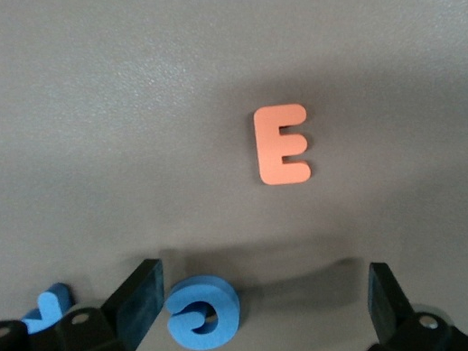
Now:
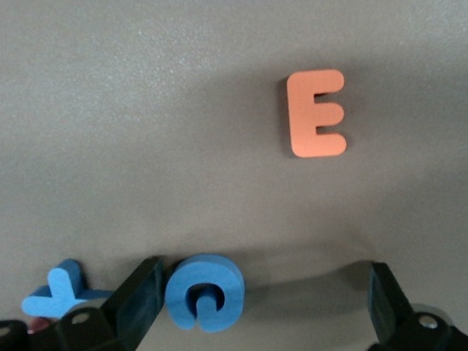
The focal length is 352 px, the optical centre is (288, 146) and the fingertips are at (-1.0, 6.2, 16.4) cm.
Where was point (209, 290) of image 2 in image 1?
[203, 307]
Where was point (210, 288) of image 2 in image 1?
[205, 306]
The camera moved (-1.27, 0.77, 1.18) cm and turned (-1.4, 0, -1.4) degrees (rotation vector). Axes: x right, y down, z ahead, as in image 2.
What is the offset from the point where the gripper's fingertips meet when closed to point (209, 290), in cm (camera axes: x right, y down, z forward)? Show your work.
Match in image 1: (203, 307)
Lens distortion: small
Without the rotation = (203, 307) rotated by (1.4, 0, 1.4) degrees = (200, 295)
Parallax in x = 200 - 209 = -9 px, too small to triangulate
Estimated depth: about 14.4 cm
Right of the camera = (x - centre x) * depth / focal length = (209 - 288) * 14.4 / 352 = -3.2 cm
Down from the camera = (y - centre y) * depth / focal length = (290 - 146) * 14.4 / 352 = 5.9 cm
From the fingertips = (right, down, depth) - fingertips = (-3.2, 5.9, 14.4) - (-1.0, 6.2, 16.4) = (-2.2, -0.3, -2.0) cm
Between the fingers? maybe
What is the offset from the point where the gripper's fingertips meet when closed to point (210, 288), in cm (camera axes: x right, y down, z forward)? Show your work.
Match in image 1: (205, 306)
Lens distortion: small
Without the rotation = (205, 306) rotated by (1.4, 0, 1.4) degrees = (202, 294)
Parallax in x = 202 - 210 = -8 px, too small to triangulate
Estimated depth: about 14.5 cm
Right of the camera = (x - centre x) * depth / focal length = (210 - 288) * 14.5 / 352 = -3.2 cm
Down from the camera = (y - centre y) * depth / focal length = (288 - 146) * 14.5 / 352 = 5.8 cm
From the fingertips = (right, down, depth) - fingertips = (-3.2, 5.8, 14.5) - (-1.0, 6.2, 16.4) = (-2.2, -0.4, -1.9) cm
Between the fingers? maybe
